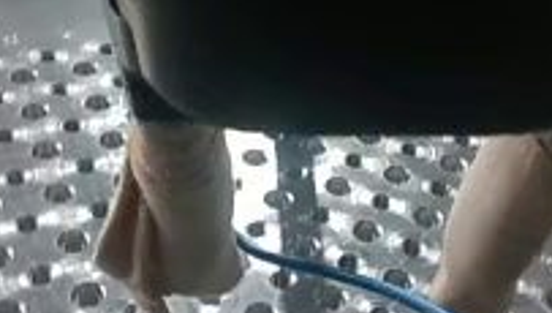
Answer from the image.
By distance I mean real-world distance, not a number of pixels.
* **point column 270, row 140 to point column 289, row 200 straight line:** 2.7 cm
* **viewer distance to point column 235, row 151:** 26.0 cm
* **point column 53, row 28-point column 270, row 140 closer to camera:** point column 270, row 140
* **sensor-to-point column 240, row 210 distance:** 23.9 cm
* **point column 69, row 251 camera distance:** 22.3 cm
